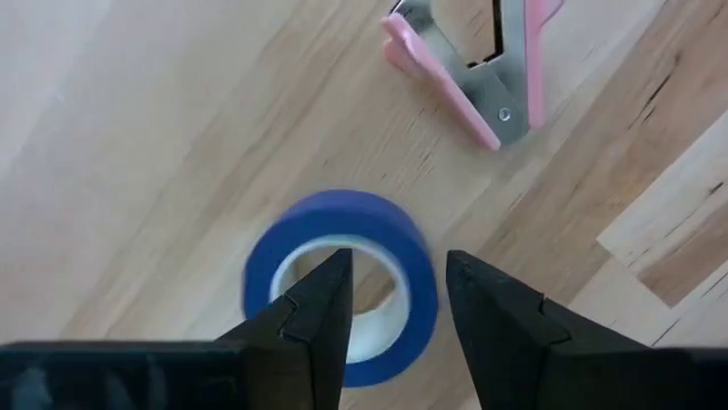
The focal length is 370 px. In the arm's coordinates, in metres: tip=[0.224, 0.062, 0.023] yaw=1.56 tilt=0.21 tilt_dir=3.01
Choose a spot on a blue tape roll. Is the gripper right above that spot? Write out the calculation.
Blue tape roll: at (339, 212)
Spot straight below the gripper: (401, 274)
Gap right in the image ≈ -0.018 m
Gap up in the image ≈ 0.019 m
Image right, in the arm's axes = (cos(yaw), sin(yaw)) = (cos(1.56), sin(1.56)) = (0.011, 1.000)
Image up, in the arm's axes = (-sin(yaw), cos(yaw)) = (-1.000, 0.011)
Move = gap right × image right + gap up × image up = -0.018 × (0.011, 1.000) + 0.019 × (-1.000, 0.011) = (-0.019, -0.018) m
New position = tip + move = (0.224, 0.062) + (-0.019, -0.018) = (0.205, 0.044) m
Distance to move = √((-0.019)² + (-0.018)²) = 0.026 m
Lined up (within 0.02 m)? 0.026 ≥ 0.02, so no
